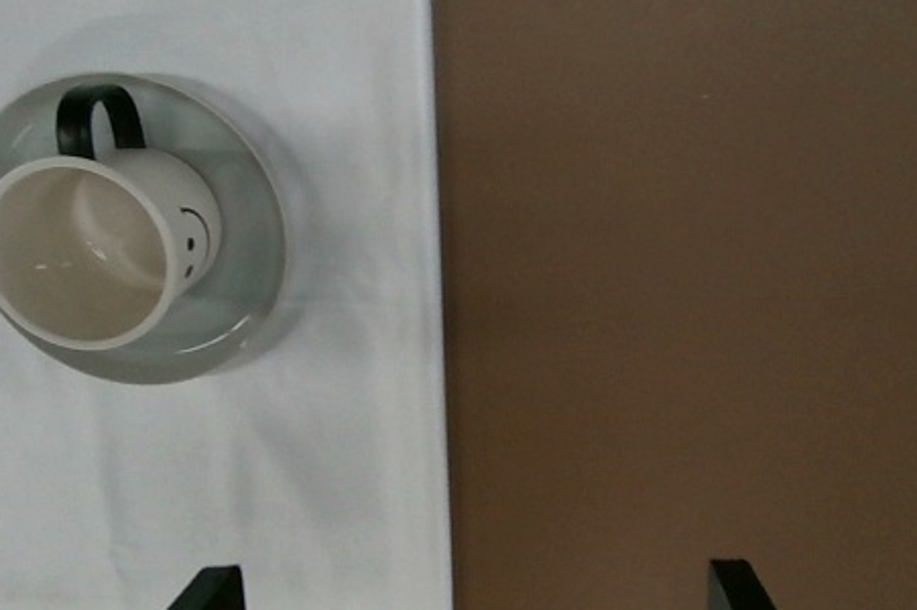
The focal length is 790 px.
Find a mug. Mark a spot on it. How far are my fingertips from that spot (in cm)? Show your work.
Where the fingertips would meet: pixel (477, 576), depth: about 16.4 cm
Mug: pixel (88, 245), depth: about 45.5 cm
Forward = object depth - fingertip depth = 45.5 - 16.4 = 29.1 cm
Right of the fingertips: about -24.6 cm
Down from the fingertips: about -8.6 cm
Distance = sqrt(forward^2 + right^2 + down^2) = sqrt(29.1^2 + (-24.6)^2 + (-8.6)^2) = 39.1 cm
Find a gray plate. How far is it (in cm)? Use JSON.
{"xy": [210, 326], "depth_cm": 47.4}
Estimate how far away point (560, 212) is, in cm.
46.6
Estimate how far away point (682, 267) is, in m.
0.48
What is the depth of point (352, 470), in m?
0.51
